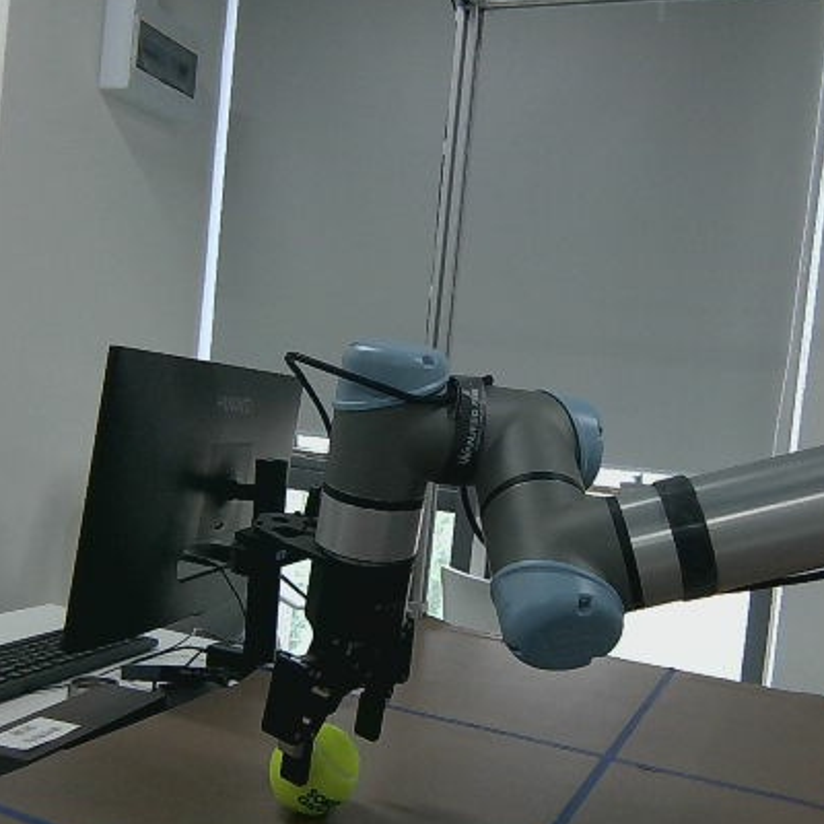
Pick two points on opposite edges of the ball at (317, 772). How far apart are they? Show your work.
Real span ≈ 6.8 cm
Edge pixels: (274, 794), (357, 753)
Apparent span = √((357 − 274)² + (794 − 753)²) = 93 px
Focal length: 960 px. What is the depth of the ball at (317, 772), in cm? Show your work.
Depth = focal length × real span ÷ apparent span = 960 × 6.8 ÷ 93 = 70.2 cm
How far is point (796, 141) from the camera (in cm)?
236.4
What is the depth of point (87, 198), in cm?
242.4
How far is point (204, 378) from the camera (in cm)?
114.6
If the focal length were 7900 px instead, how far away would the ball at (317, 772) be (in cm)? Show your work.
Depth = focal length × real span ÷ apparent span = 7900 × 6.8 ÷ 93 = 577.6 cm
